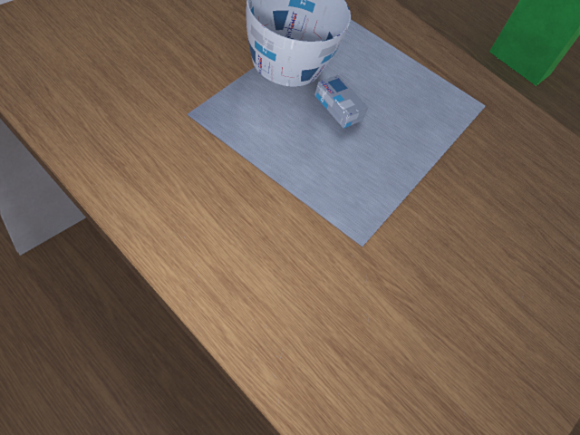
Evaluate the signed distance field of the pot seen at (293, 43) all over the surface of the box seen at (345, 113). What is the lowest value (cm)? 1.9
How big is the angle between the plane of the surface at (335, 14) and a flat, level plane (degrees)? 82
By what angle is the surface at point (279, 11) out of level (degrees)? 77
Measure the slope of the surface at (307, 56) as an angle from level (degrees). 82
